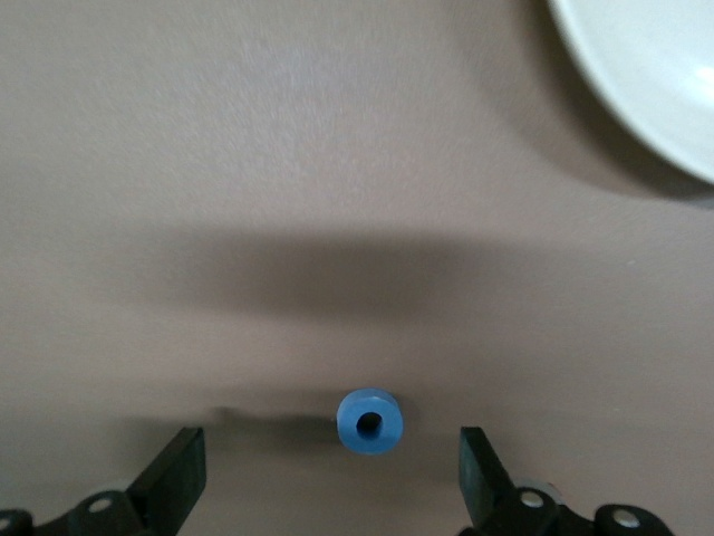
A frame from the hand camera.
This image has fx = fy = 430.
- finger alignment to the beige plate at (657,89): 115 millimetres right, 127 millimetres up
